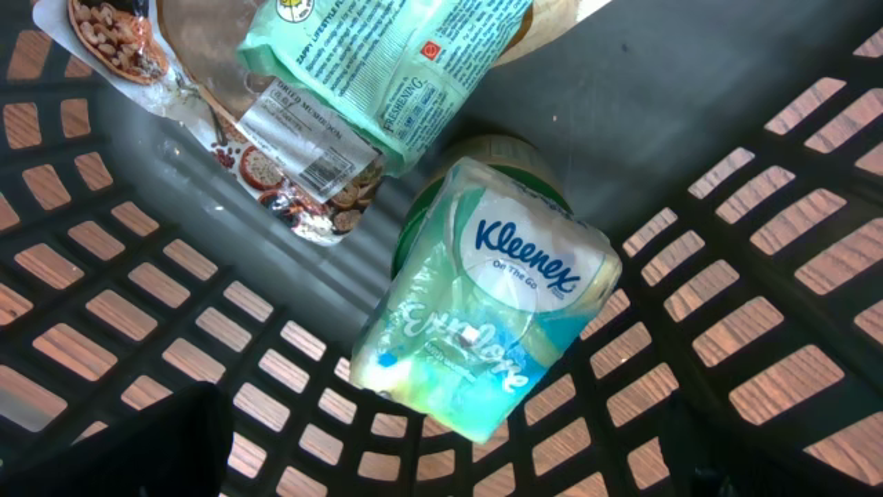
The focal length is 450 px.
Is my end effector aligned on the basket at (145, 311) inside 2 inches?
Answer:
No.
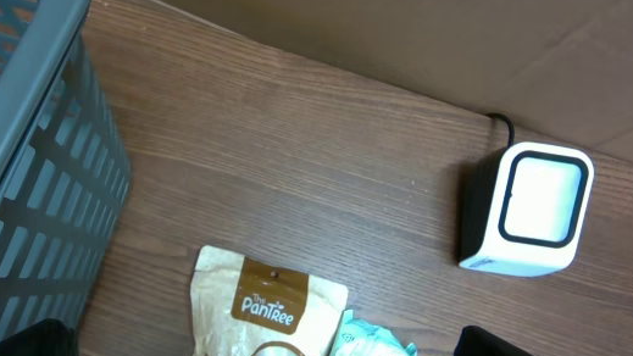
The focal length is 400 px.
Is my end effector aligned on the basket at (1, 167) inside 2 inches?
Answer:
No.
